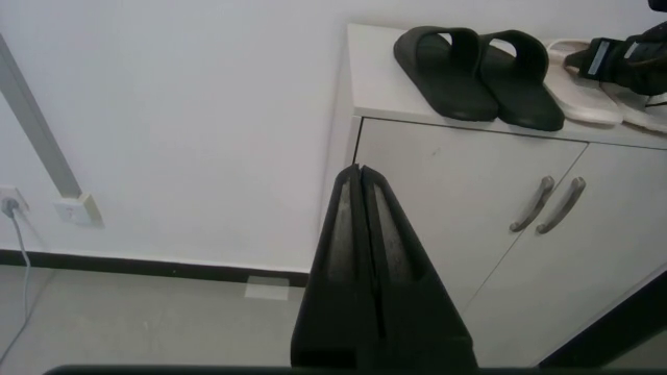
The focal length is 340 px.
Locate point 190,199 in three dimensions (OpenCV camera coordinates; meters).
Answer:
(-0.327, 0.016, 0.786)

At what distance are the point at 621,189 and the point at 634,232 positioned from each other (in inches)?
4.07

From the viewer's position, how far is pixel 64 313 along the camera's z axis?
0.870 meters

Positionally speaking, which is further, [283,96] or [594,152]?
[283,96]

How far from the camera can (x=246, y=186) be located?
2.496ft

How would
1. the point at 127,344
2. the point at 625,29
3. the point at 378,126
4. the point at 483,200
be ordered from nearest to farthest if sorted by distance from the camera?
1. the point at 378,126
2. the point at 483,200
3. the point at 625,29
4. the point at 127,344

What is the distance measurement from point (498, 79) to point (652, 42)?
0.480 feet

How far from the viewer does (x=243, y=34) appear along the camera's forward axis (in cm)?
55.0

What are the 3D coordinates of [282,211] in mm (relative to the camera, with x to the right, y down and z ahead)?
(-116, 46, 815)

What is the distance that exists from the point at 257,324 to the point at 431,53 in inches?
31.65

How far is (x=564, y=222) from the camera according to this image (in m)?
0.440

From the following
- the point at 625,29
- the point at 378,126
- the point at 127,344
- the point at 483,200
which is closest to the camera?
the point at 378,126

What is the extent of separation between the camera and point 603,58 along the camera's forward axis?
375mm

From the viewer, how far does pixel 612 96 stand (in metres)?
0.388

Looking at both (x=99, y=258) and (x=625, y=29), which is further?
(x=99, y=258)

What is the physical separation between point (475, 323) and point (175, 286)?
78.1 cm

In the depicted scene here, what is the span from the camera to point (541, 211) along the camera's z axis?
0.426m

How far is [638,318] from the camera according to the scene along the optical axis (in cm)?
66.2

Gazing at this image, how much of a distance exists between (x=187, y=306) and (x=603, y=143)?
3.155ft

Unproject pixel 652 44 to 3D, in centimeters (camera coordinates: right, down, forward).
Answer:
(32.7, -15.1, 34.1)

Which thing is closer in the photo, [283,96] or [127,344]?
[283,96]

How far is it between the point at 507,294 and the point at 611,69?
0.358 m

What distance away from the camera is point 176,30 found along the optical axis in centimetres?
54.3
